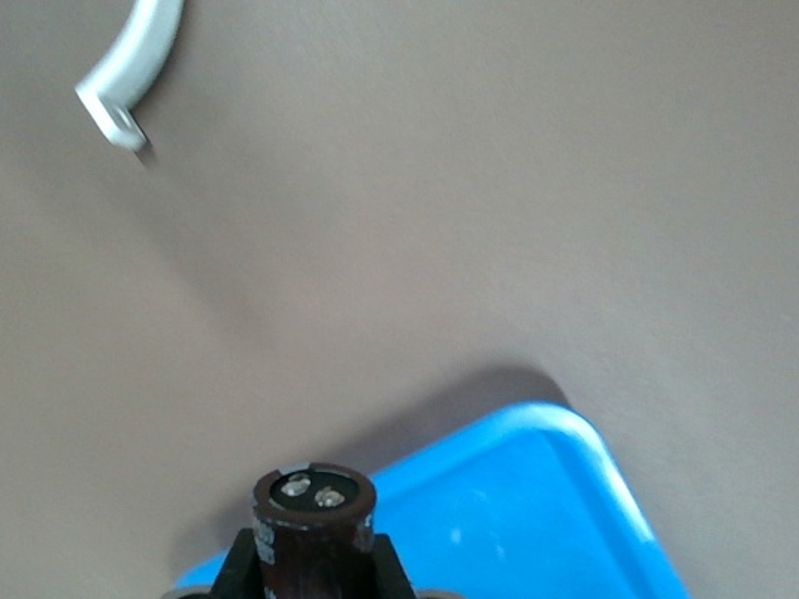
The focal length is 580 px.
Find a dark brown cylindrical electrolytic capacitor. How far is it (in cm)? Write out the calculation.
Location: (312, 508)
Edge pixels: (265, 590), (371, 590)
Size in the image = 371 - 265 = 106 px
Physical size ≈ 2.5 cm
Distance from the camera = focal length × physical size / size in the image = 580 × 2.5 / 106 = 13.7 cm
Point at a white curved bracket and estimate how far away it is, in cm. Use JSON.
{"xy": [117, 82], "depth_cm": 26.0}
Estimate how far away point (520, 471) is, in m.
0.322
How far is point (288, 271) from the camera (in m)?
0.300
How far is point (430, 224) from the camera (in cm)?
28.8
